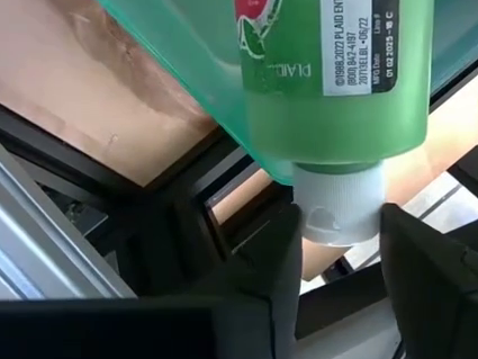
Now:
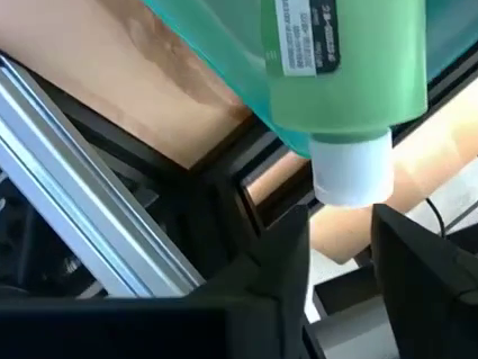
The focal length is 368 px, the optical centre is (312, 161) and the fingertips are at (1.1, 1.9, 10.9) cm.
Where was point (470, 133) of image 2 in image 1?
[442, 147]
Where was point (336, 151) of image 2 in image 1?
[326, 180]
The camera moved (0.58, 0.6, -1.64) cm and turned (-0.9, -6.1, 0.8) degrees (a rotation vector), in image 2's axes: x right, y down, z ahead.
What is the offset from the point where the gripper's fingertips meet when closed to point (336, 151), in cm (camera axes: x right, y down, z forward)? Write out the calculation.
Match in image 1: (326, 180)
Lens distortion: small
Without the rotation = (326, 180) rotated by (0.9, 6.1, -0.8) degrees = (366, 174)
Disparity in x = 366 − 336 = 30 px
Pixels from centre = 366 − 312 = 54 px
Depth = (focal length × move right − pixels from centre × move ahead) ÷ disparity = (368 × 0.58 − 54 × (-1.64)) ÷ 30 = (213.44 − (-88.56)) ÷ 30 = 302 ÷ 30 = 10.1 cm
Right of the camera = (x − centre x) × depth ÷ focal length = (336 − 312) × 10.1 ÷ 368 = 0.7 cm
Down from the camera = (y − centre y) × depth ÷ focal length = (151 − 161) × 10.1 ÷ 368 = -0.3 cm
From the fingertips = (right, down, depth) − fingertips = (0.7, -0.3, 10.1) − (1.1, 1.9, 10.9) = (-0.4, -2.2, -0.8) cm
Between the fingers? no
